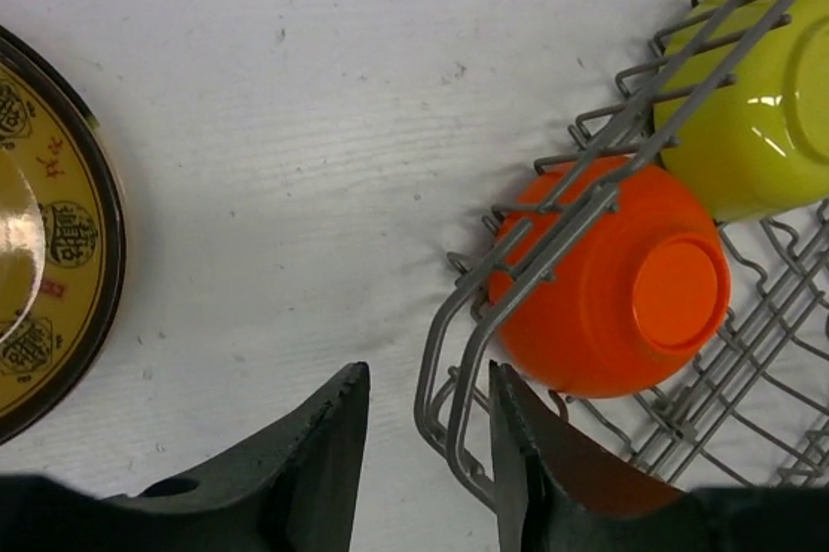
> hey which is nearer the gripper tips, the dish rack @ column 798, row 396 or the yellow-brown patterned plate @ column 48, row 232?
yellow-brown patterned plate
